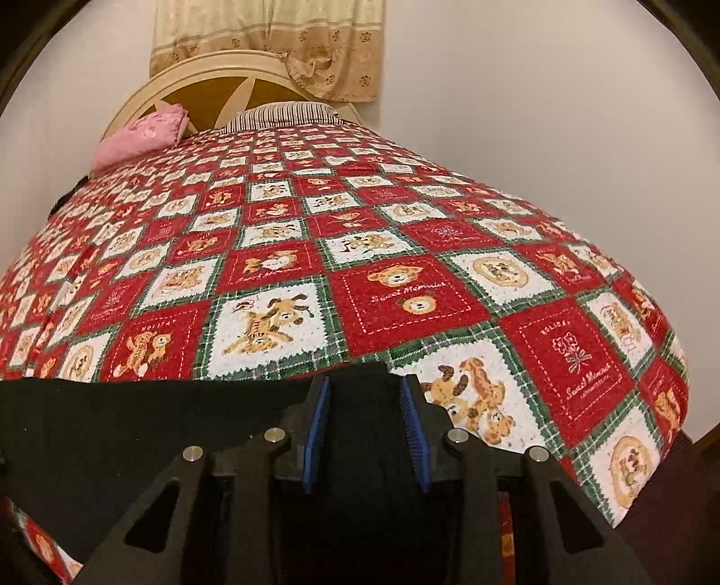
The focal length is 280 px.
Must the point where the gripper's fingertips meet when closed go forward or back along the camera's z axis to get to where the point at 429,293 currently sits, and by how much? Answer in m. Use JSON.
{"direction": "forward", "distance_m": 0.060}

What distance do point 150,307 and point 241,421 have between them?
0.535 feet

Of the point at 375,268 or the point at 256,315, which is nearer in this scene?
the point at 256,315

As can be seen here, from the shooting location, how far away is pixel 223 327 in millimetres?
167

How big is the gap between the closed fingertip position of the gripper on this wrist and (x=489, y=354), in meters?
0.076

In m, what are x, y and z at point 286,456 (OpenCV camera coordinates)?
(-0.023, 0.043, 0.071)

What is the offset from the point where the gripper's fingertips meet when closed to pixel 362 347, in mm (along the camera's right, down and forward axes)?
(-1, -16, 23)

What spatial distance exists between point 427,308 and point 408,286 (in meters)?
0.026

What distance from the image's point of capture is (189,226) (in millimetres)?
351

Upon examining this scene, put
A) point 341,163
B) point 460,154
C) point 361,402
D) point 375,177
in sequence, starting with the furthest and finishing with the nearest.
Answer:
point 460,154, point 341,163, point 375,177, point 361,402

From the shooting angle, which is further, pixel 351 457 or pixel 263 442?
pixel 351 457

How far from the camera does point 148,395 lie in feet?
0.367

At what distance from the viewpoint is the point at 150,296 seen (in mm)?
204

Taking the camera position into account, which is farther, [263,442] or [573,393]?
[573,393]

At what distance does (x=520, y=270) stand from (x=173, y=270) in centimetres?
34.2

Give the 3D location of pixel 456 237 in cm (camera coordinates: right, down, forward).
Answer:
(10.0, -7.7, 27.6)

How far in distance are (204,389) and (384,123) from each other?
76.48 inches

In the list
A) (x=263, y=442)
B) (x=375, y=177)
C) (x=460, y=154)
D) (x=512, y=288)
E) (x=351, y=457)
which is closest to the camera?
(x=263, y=442)

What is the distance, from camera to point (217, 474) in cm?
6.2

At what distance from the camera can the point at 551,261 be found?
0.240 metres

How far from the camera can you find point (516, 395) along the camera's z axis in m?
0.128

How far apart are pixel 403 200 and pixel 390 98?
1.587m

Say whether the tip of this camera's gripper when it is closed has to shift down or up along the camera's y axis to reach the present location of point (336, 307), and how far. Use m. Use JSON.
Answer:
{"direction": "up", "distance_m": 0.038}

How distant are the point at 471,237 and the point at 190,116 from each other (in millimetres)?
1778

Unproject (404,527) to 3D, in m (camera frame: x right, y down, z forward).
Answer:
(0.015, 0.077, 0.075)

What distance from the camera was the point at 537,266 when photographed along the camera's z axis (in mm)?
228

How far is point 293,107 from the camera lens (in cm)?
111.9
